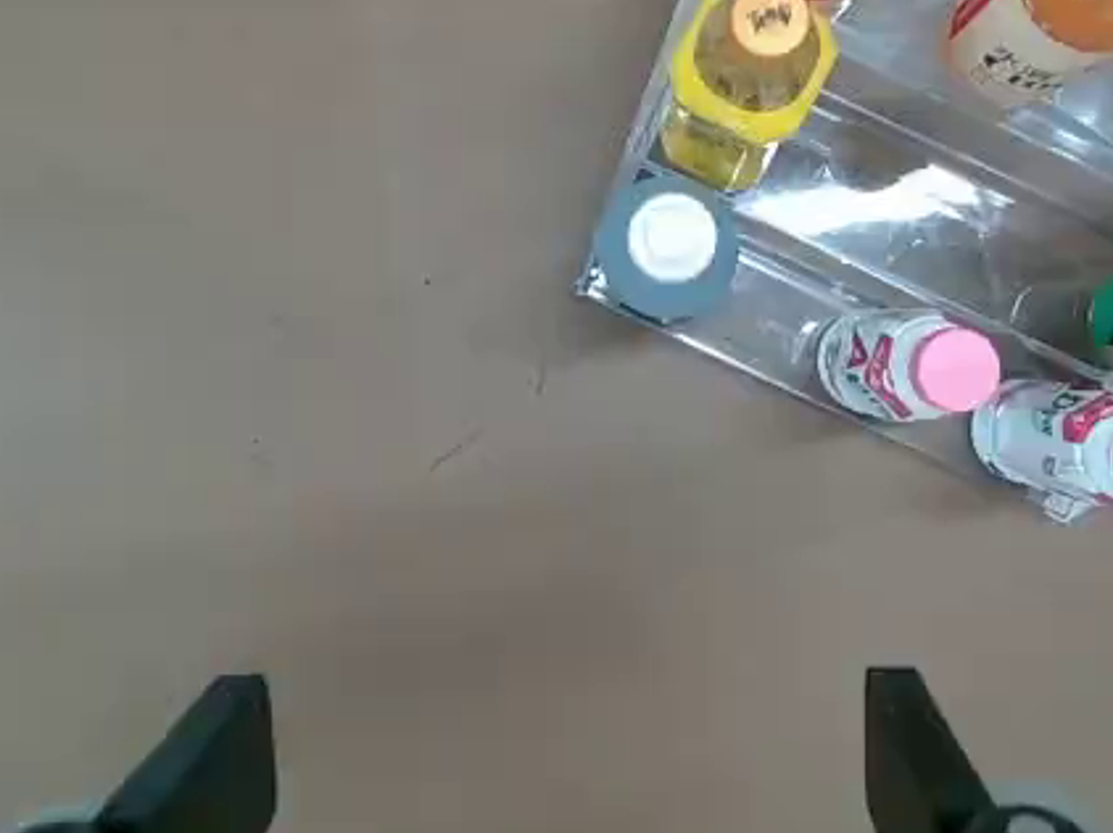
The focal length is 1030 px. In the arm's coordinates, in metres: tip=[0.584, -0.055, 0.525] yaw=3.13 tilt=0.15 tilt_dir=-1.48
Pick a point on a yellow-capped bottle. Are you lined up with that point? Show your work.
Yellow-capped bottle: at (745, 77)
Going straight down, the gripper lands at: (637, 429)
Error right in the picture ~ 0.047 m
Error up in the picture ~ 0.154 m
Picture right, in the arm's axes = (cos(yaw), sin(yaw)) = (cos(3.13), sin(3.13)) = (-1.000, 0.012)
Picture up, in the arm's axes = (-sin(yaw), cos(yaw)) = (-0.012, -1.000)
Move = error right * picture right + error up * picture up = 0.047 * (-1.000, 0.012) + 0.154 * (-0.012, -1.000) = (-0.049, -0.153) m
Target = tip + move = (0.584, -0.055) + (-0.049, -0.153) = (0.535, -0.208) m
Length of the move = sqrt((-0.049)**2 + (-0.153)**2) = 0.161 m
Lined up (within 0.02 m)? 0.161 >= 0.02, so no
